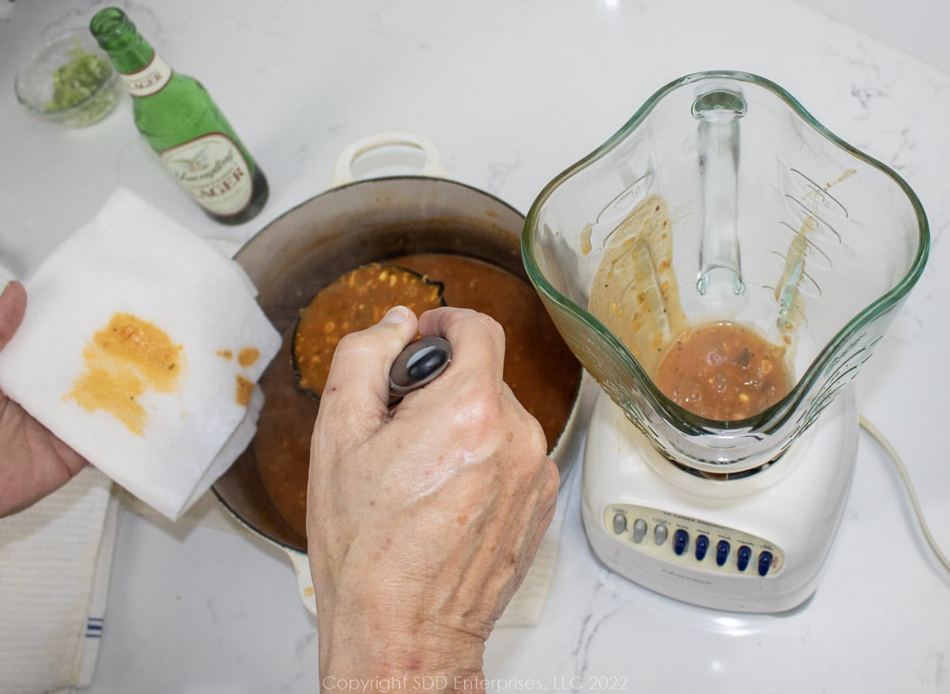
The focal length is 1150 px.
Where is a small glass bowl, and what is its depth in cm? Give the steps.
Pixel: (84, 92)
Endpoints: (16, 77), (122, 86)
Size in pixels = sqrt((122 - 16)^2 + (86 - 77)^2) = 106 px
True size: about 9.4 cm
Distance from the camera = focal length * true size / size in pixels = 1150 * 9.4 / 106 = 102.0 cm
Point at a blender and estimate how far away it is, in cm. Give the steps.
Pixel: (742, 269)
Endpoints: (712, 607), (731, 75)
Size in pixels = sqrt((731 - 712)^2 + (607 - 75)^2) = 532 px
True size: about 31.5 cm
Distance from the camera = focal length * true size / size in pixels = 1150 * 31.5 / 532 = 68.1 cm
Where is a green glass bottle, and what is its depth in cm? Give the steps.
Pixel: (182, 125)
Endpoints: (99, 11), (251, 217)
Size in pixels = sqrt((251 - 99)^2 + (217 - 11)^2) = 256 px
True size: about 18.8 cm
Distance from the camera = focal length * true size / size in pixels = 1150 * 18.8 / 256 = 84.5 cm
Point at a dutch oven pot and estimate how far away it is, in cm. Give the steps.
Pixel: (353, 245)
Endpoints: (251, 530), (437, 150)
Size in pixels = sqrt((437 - 251)^2 + (530 - 150)^2) = 423 px
True size: about 30.7 cm
Distance from the camera = focal length * true size / size in pixels = 1150 * 30.7 / 423 = 83.5 cm
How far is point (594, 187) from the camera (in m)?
0.650
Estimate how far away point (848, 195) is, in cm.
64.1
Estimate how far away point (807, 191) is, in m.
0.666
